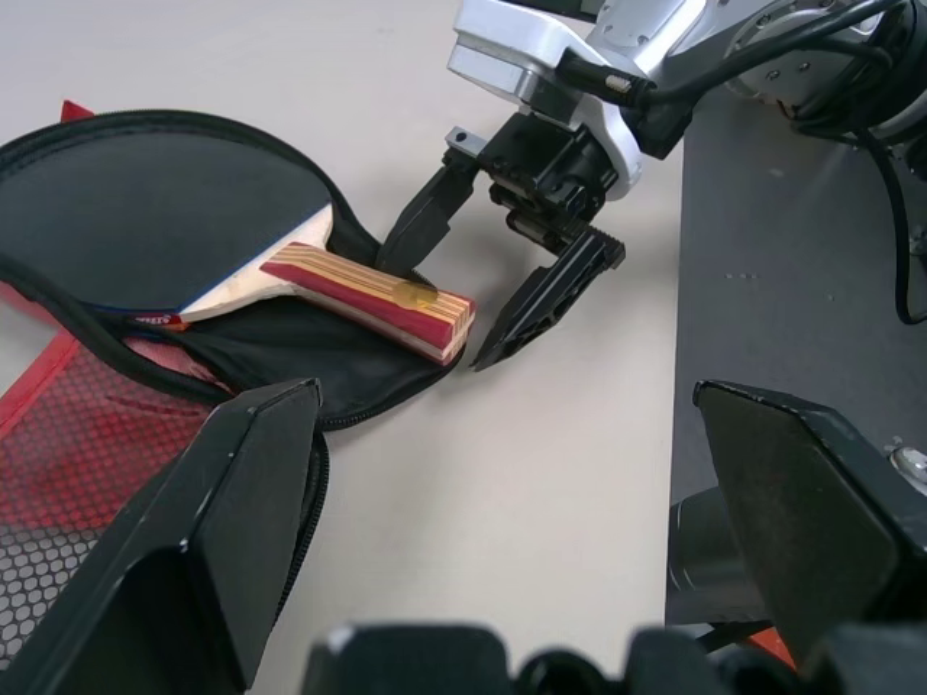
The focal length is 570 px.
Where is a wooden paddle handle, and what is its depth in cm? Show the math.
Location: (429, 319)
Endpoints: (270, 257), (465, 335)
Apparent span = √((465 − 270)² + (335 − 257)²) = 210 px
Physical span ≈ 9.9 cm
Depth = focal length × physical span ÷ apparent span = 570 × 9.9 ÷ 210 = 26.9 cm
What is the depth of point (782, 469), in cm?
7.7
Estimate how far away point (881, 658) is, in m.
0.049
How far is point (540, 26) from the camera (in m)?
0.192
